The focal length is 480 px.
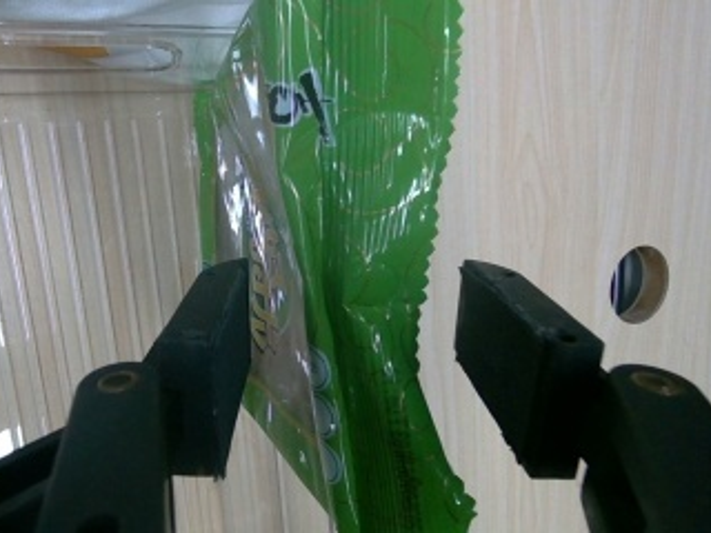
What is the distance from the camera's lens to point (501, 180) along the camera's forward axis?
10.38 inches

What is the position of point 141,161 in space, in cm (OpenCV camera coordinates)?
(-8.9, -4.4, 19.3)

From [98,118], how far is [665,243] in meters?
0.328

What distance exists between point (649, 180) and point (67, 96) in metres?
0.316

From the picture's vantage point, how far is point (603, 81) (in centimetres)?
28.1

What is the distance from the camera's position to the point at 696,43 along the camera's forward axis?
0.997 feet

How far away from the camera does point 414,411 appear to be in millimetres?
81

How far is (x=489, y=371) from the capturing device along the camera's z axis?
9.0 centimetres

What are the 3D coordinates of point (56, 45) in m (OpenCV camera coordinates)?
(-0.115, -0.085, 0.175)

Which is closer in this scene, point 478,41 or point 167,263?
point 167,263

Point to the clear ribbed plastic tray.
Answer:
(9, 223)

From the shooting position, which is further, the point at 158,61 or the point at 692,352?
the point at 692,352

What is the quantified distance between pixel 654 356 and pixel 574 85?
0.598ft

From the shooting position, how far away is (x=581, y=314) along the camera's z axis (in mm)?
299

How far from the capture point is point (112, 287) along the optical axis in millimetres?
196

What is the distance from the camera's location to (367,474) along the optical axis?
8.5 centimetres

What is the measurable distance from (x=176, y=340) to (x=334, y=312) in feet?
0.088

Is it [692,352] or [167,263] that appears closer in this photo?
[167,263]
